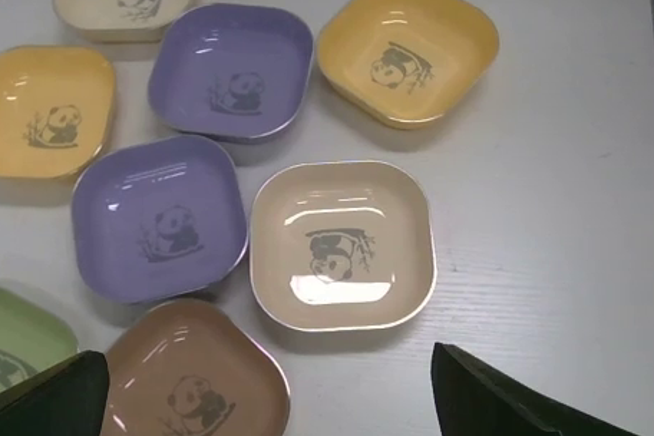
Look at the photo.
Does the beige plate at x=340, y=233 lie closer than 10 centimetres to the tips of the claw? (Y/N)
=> N.
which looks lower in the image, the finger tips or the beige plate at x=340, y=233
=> The finger tips.
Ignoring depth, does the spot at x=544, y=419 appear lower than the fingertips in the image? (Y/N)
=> Y.
